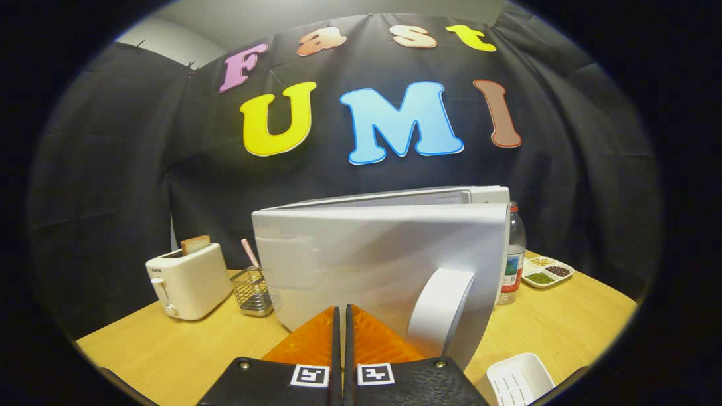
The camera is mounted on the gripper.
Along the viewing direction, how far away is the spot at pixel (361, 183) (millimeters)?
651 mm

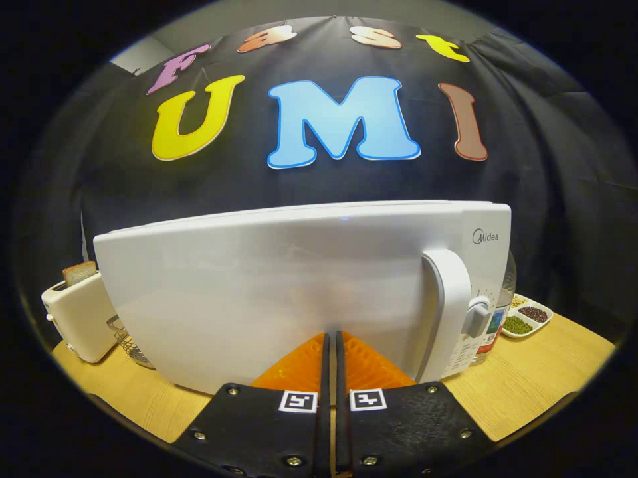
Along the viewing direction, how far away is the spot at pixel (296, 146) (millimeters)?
454 mm

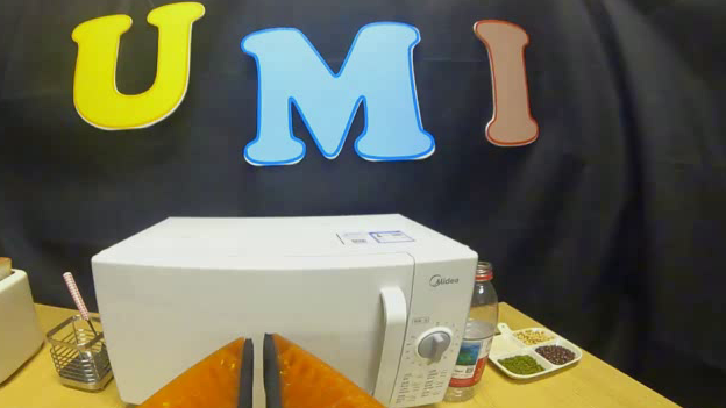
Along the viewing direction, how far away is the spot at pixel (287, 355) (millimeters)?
129 mm

